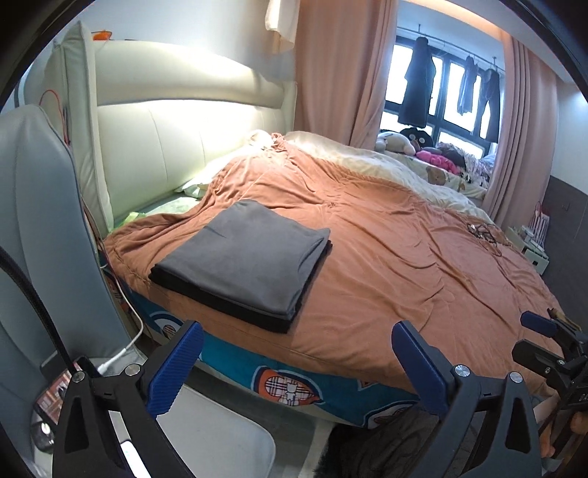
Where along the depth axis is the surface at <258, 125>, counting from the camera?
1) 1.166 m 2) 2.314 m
1)
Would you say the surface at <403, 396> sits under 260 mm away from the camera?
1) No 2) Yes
1)
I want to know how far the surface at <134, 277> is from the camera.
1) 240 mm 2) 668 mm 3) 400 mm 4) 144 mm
3)
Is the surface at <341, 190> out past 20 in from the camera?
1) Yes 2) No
1)
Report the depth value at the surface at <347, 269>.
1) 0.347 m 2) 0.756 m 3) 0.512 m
3)
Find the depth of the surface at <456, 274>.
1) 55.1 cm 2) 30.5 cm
1)
